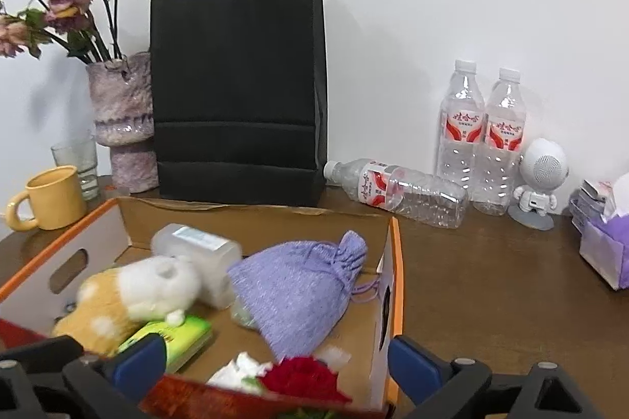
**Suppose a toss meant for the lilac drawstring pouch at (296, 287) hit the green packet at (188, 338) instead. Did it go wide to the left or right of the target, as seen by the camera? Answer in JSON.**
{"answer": "left"}

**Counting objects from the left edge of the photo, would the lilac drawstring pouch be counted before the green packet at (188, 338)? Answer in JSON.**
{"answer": "no"}

